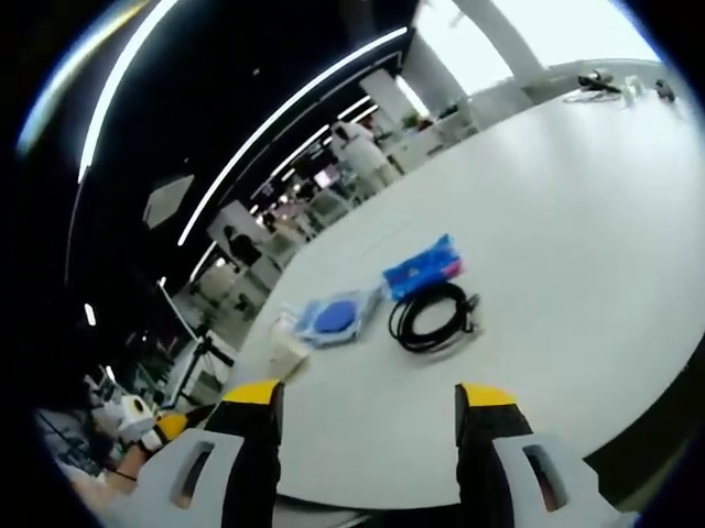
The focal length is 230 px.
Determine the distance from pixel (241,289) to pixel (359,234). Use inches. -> 163.0in
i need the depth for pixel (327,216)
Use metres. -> 2.988m
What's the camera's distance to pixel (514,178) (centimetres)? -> 40.7cm
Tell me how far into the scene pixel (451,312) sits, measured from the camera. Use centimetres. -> 28.4cm
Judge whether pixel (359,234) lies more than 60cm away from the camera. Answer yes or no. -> Yes
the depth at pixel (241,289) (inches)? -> 162.8in
